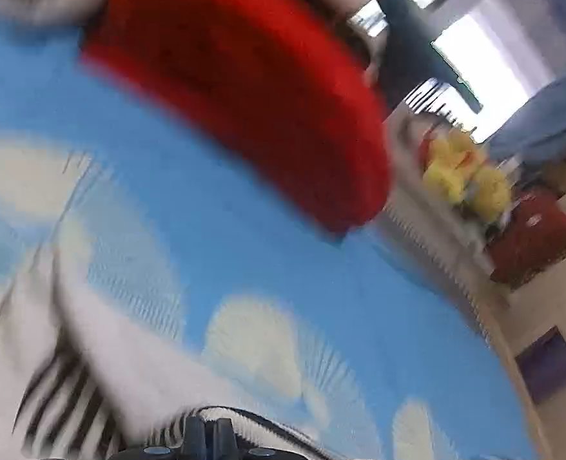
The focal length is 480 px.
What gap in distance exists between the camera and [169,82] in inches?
27.17

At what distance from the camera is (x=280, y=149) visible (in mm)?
769

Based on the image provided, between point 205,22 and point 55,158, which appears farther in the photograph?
point 205,22

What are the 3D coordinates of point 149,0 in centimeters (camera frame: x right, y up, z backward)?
(-17.1, 32.7, -60.1)

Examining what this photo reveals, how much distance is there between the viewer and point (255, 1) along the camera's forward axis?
627mm

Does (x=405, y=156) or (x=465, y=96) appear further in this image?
(x=405, y=156)

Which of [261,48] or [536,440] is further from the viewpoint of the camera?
[536,440]

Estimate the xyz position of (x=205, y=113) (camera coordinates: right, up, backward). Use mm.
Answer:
(-115, 183, -724)

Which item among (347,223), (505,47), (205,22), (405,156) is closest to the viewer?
(205,22)

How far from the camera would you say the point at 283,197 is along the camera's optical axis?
0.829 metres

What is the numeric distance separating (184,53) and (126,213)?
0.316 metres

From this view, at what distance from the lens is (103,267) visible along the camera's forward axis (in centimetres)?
38.0

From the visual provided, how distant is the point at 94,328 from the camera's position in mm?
318

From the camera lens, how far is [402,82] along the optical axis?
94.1 centimetres

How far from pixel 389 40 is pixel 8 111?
0.725m

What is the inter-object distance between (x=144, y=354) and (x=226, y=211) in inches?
12.29

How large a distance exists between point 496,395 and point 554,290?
2.467 ft

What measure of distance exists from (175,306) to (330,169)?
0.441 metres

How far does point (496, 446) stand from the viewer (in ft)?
2.791

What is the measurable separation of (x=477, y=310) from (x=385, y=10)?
3.542 ft

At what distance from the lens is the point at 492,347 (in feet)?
4.573

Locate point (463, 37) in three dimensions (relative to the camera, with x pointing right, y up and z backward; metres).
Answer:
(0.879, 0.946, -2.072)

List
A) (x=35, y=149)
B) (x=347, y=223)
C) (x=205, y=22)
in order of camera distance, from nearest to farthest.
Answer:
(x=35, y=149), (x=205, y=22), (x=347, y=223)
